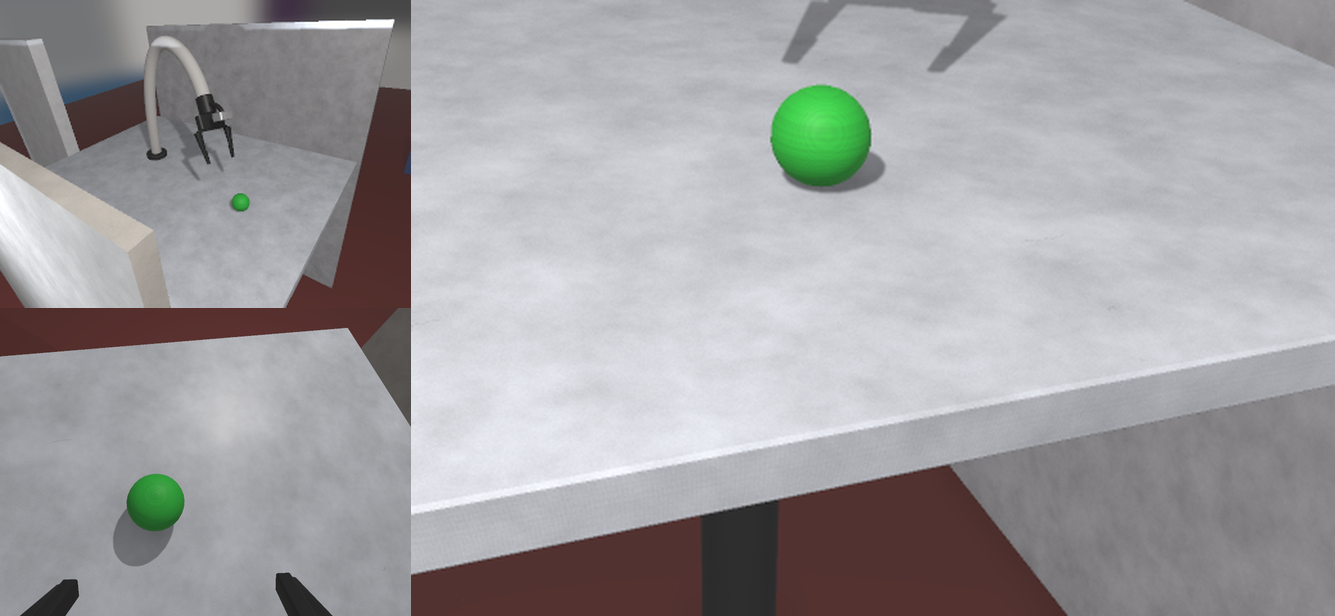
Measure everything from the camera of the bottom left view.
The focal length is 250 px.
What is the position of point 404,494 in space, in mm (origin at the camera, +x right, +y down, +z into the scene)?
(272, 44, 347)

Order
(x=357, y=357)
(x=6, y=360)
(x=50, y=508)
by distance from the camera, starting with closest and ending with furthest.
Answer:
(x=50, y=508), (x=6, y=360), (x=357, y=357)

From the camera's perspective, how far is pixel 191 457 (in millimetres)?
312

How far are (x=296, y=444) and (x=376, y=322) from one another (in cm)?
212.0

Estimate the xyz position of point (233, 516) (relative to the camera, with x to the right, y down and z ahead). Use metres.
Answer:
(0.033, 0.063, 0.293)

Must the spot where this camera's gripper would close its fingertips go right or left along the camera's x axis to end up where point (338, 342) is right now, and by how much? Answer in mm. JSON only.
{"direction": "right", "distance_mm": 245}

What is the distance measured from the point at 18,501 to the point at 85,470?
70 mm

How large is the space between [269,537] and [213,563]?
0.07m

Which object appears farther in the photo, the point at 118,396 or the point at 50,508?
the point at 118,396

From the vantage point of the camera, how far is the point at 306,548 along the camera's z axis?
29.4 cm

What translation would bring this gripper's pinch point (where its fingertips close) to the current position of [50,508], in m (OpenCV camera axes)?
(-0.148, -0.008, 0.148)

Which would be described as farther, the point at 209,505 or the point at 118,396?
the point at 118,396

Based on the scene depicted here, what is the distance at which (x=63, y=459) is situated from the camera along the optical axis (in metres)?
0.28

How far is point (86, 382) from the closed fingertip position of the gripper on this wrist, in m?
0.30

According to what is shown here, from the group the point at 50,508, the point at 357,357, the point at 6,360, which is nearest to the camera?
the point at 50,508

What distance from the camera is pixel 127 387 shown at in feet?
1.10

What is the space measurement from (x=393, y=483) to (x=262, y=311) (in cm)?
168.2

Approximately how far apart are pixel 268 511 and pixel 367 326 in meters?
2.13

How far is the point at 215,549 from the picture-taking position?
0.904 ft

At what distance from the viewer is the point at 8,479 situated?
0.27m

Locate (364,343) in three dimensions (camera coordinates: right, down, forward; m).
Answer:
(1.079, -0.807, 1.735)

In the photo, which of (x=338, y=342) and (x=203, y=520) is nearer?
(x=203, y=520)

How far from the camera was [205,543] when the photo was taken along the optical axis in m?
0.28

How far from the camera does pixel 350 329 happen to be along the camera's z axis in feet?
5.81

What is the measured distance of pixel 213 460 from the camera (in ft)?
1.04

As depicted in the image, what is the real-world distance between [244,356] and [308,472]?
200 mm
